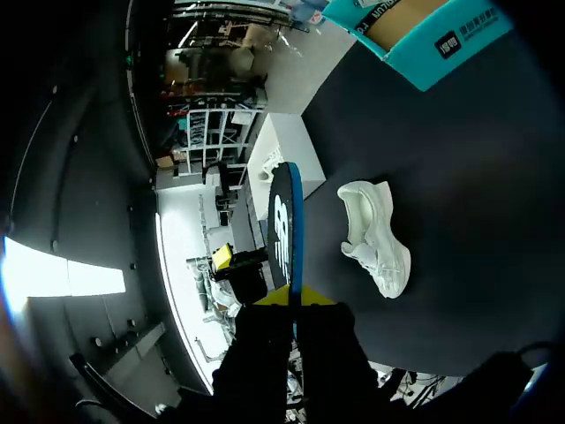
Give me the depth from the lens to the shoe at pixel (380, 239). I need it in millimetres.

346

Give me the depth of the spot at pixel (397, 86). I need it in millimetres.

302

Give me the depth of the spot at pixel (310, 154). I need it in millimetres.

608

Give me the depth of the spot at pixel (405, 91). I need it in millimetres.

290

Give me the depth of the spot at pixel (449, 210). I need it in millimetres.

269

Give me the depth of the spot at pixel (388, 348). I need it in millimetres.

417

